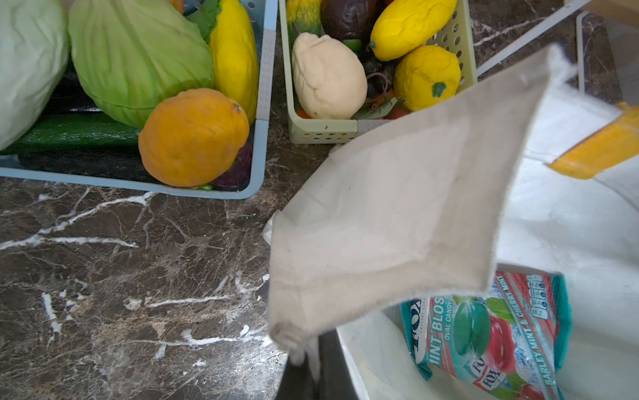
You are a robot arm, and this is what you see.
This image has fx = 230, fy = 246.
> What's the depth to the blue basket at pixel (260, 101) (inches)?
It's 7.9 inches away.
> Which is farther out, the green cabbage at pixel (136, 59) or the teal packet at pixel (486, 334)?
The teal packet is further.
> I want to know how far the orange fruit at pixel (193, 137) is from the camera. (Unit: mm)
Somewhere near 158 millimeters.
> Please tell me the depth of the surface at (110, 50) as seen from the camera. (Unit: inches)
6.0 inches or so.
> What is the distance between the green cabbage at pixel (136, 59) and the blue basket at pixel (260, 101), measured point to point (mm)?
Close to 89 millimeters.
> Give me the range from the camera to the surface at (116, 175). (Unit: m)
The camera is 0.215 meters from the surface at (116, 175).
